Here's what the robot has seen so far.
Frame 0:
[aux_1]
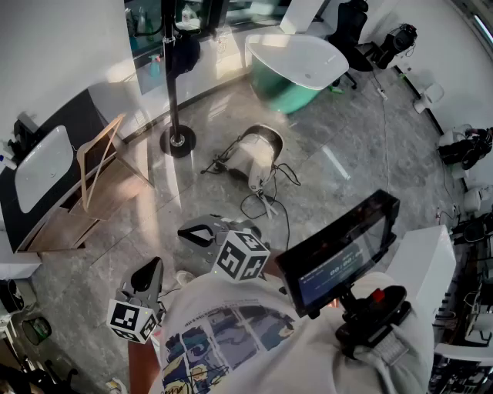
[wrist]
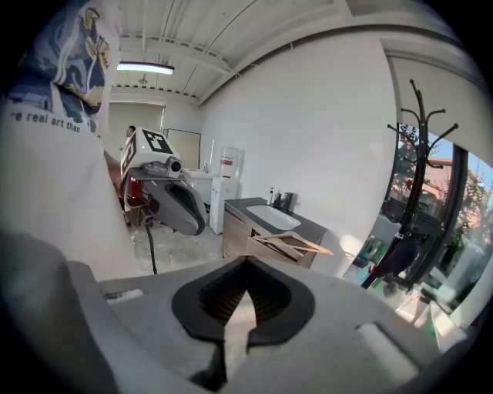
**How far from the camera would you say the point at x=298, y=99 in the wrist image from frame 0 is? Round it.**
Close to 32in.

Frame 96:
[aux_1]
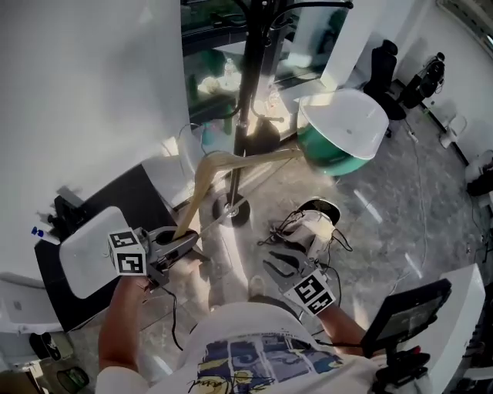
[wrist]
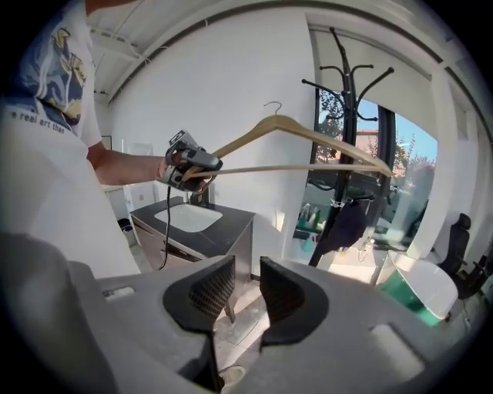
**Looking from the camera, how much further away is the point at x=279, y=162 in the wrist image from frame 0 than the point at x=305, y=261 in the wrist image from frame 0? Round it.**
My estimate is 19in.

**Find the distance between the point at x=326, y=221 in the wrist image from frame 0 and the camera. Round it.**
Close to 31in.

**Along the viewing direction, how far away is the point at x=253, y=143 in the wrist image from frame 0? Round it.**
Maybe 51in.

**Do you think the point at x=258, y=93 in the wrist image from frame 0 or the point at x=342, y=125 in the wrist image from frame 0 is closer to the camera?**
The point at x=342, y=125 in the wrist image from frame 0 is nearer.

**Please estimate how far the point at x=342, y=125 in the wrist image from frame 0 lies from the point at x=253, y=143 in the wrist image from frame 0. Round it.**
Just about 37in.

